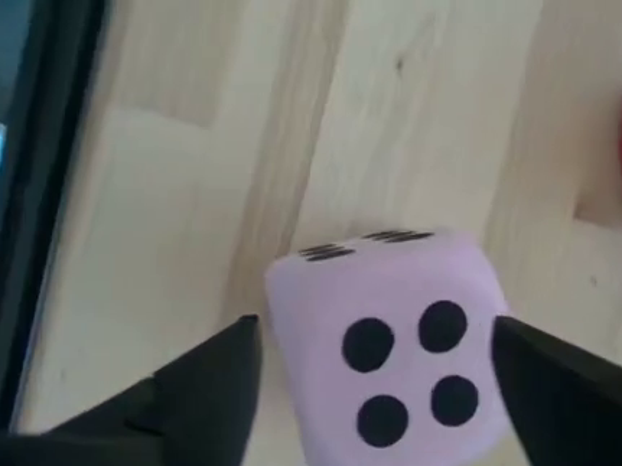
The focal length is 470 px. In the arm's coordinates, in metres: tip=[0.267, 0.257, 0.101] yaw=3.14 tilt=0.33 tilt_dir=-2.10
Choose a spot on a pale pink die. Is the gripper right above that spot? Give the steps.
Pale pink die: at (384, 282)
Going straight down, the gripper lands at: (350, 306)
Offset right in the image ≈ 0.011 m
Offset up in the image ≈ 0.008 m
Image right, in the arm's axes = (cos(yaw), sin(yaw)) = (cos(3.14), sin(3.14)) = (-1.000, 0.002)
Image up, in the arm's axes = (-sin(yaw), cos(yaw)) = (-0.002, -1.000)
Move = offset right · image right + offset up · image up = 0.011 · (-1.000, 0.002) + 0.008 · (-0.002, -1.000) = (-0.011, -0.008) m
New position = tip + move = (0.267, 0.257) + (-0.011, -0.008) = (0.256, 0.249) m
Distance to move = √((-0.011)² + (-0.008)²) = 0.014 m
Lined up (within 0.02 m)? 0.014 < 0.02, so yes
